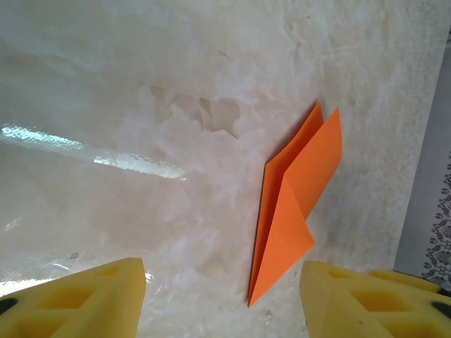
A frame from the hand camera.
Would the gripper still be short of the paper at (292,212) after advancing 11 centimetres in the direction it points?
Yep
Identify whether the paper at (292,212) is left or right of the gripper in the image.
Right
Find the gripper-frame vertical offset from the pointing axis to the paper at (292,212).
Down by 8.6 centimetres
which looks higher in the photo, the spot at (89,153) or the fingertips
The spot at (89,153)
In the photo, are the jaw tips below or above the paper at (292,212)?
Below
